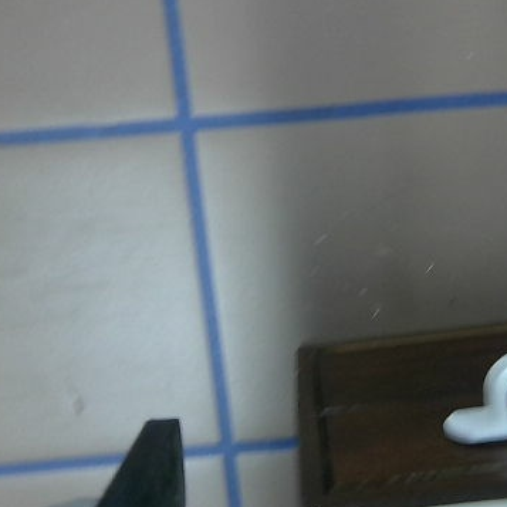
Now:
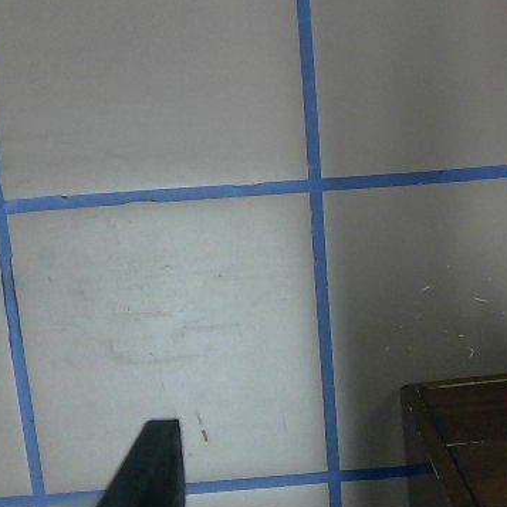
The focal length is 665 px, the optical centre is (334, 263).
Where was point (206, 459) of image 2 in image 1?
[85, 431]
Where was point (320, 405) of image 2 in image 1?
[205, 372]
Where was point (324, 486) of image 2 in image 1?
[217, 459]
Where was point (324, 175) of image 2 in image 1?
[195, 112]
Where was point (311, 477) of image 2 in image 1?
[201, 450]
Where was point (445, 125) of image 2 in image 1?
[335, 51]
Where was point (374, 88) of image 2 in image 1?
[252, 8]
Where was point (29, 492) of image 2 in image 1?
out of view
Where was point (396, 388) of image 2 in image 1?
[293, 350]
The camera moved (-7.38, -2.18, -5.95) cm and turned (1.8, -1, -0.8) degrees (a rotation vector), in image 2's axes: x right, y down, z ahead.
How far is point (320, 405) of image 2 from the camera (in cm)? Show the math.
Same point in image 1: (205, 372)
Lens distortion: small
With the camera's turn undone = (205, 372) rotated by (-1.8, 1, 0.8) degrees = (215, 391)
Disparity in x = 215 − 320 = -105 px
Pixels from centre = 215 − 334 = -119 px
Depth = (focal length × move right − pixels from centre × move ahead) ÷ disparity = (665 × (-7.38) − (-119) × (-5.95)) ÷ (-105) = (-4907.7 − 708.05) ÷ (-105) = -5615.75 ÷ (-105) = 53.5 cm
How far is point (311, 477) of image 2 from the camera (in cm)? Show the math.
Same point in image 1: (201, 450)
Lens distortion: small
With the camera's turn undone = (201, 450) rotated by (-1.8, 1, 0.8) degrees = (209, 470)
Disparity in x = 209 − 311 = -102 px
Pixels from centre = 209 − 334 = -125 px
Depth = (focal length × move right − pixels from centre × move ahead) ÷ disparity = (665 × (-7.38) − (-125) × (-5.95)) ÷ (-102) = (-4907.7 − 743.75) ÷ (-102) = -5651.45 ÷ (-102) = 55.4 cm
